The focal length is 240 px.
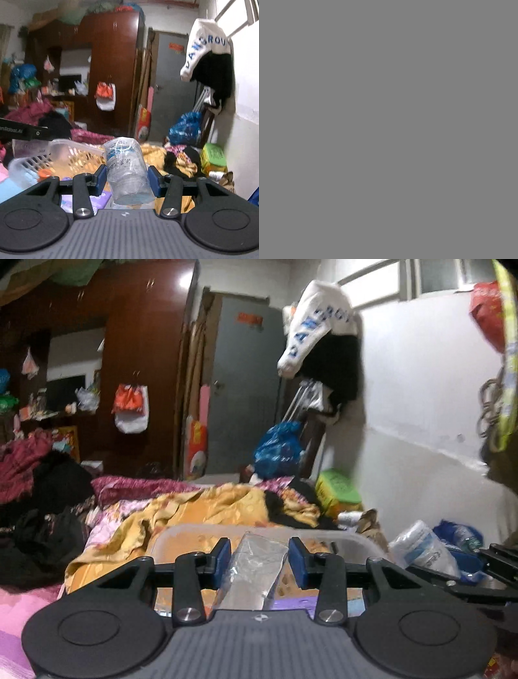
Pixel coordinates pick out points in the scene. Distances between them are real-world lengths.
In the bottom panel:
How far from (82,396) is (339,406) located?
7.689ft

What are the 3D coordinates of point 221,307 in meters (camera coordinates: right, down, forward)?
(-0.379, -1.864, 1.948)

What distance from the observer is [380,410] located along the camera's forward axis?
1.002 meters

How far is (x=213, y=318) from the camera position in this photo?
205.6 centimetres

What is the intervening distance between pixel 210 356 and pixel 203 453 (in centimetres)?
103.6

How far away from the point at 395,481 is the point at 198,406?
6.842ft

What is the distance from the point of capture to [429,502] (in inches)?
28.85

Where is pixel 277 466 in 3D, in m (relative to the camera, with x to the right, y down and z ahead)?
(0.115, -0.133, 1.477)

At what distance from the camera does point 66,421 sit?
1.800 metres

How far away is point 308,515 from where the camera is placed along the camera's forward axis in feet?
3.552

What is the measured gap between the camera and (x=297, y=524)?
3.292ft

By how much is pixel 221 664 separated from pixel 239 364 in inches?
102.02

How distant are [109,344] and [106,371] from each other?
0.880ft

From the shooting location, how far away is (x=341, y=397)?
3.907ft

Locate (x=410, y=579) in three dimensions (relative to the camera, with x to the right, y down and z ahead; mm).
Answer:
(56, 34, 72)

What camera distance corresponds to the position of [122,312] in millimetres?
1497

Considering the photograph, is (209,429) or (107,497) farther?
(209,429)

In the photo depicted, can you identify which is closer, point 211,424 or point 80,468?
point 80,468

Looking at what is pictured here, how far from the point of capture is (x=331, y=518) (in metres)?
1.142

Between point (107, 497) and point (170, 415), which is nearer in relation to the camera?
point (107, 497)

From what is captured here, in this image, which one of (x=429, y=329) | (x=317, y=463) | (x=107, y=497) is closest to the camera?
(x=429, y=329)

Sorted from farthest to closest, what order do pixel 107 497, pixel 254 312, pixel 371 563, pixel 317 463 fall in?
pixel 254 312, pixel 317 463, pixel 107 497, pixel 371 563

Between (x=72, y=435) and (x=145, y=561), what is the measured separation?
100.36 inches
